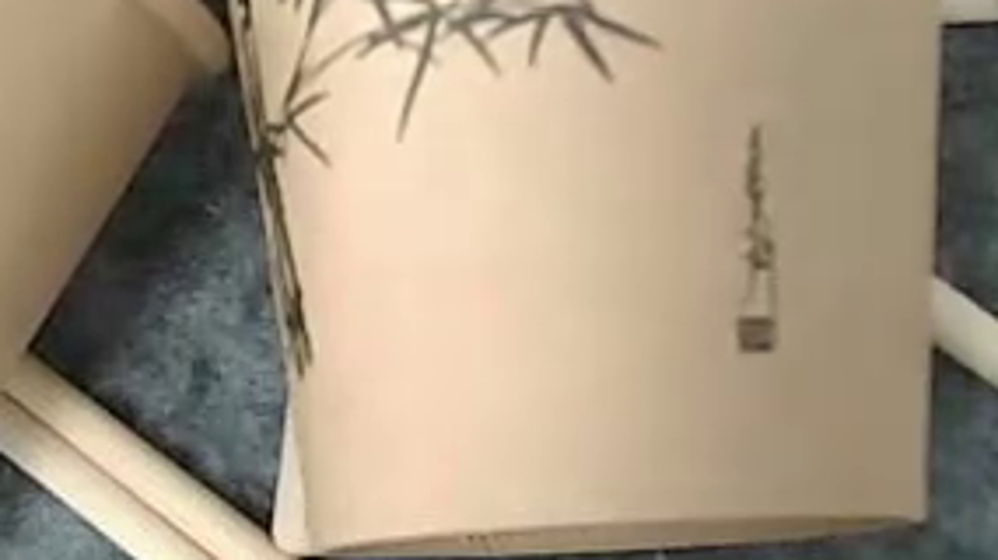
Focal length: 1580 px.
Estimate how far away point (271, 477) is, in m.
0.174
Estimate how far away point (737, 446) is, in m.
0.116
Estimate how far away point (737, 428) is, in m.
0.116
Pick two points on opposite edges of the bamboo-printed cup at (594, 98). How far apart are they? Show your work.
Actual size ≈ 5.7 cm
Endpoints: (246, 98), (936, 98)
Apparent size = 936 − 246 = 690 px
